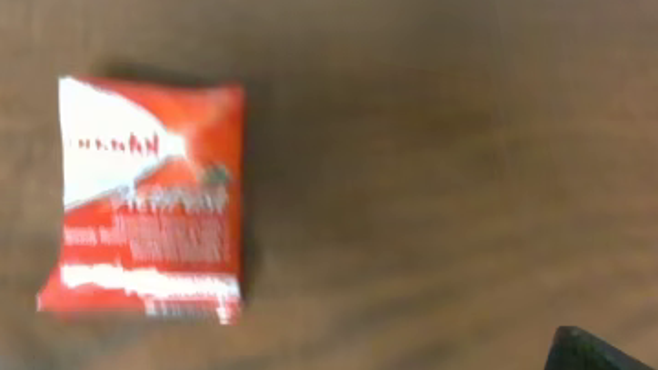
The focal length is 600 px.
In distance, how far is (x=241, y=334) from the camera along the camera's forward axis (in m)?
0.232

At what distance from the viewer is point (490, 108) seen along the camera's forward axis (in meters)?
0.273

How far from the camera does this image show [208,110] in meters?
0.218

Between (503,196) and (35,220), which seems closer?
(35,220)

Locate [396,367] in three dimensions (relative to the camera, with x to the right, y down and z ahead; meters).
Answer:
(0.025, 0.070, 0.240)

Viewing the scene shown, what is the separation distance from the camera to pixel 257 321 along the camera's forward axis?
23.4cm

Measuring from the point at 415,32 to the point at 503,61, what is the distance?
42mm

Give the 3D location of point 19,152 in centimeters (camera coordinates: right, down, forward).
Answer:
(-12.9, -1.3, 23.2)

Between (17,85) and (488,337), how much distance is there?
0.221 m

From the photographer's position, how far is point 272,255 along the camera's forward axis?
0.241 m

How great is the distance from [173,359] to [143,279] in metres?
0.043

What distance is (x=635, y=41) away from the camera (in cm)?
29.4

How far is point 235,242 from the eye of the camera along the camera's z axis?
0.209 metres

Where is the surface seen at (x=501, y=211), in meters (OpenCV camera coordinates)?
(0.071, 0.011, 0.262)

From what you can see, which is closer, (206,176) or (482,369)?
(206,176)

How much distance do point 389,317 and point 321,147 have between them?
7.5 centimetres

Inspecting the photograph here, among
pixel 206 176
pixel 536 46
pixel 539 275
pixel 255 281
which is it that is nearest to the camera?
pixel 206 176

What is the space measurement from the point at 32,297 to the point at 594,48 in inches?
10.60

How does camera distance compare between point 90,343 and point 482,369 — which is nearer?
point 90,343

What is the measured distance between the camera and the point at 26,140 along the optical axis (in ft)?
0.768

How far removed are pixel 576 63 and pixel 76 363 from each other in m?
0.251

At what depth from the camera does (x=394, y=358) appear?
0.240m

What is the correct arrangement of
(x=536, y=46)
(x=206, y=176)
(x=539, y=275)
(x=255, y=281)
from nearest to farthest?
(x=206, y=176), (x=255, y=281), (x=539, y=275), (x=536, y=46)
